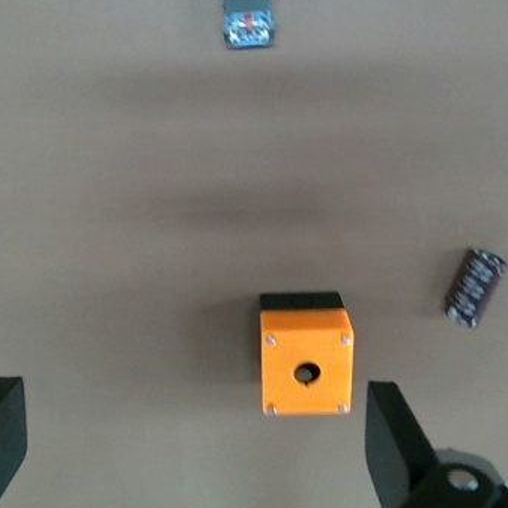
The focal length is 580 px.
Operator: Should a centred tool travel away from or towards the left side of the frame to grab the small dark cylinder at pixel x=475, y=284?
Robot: Away from
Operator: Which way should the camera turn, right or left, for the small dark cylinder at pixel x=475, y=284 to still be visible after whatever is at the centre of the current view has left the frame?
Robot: Right
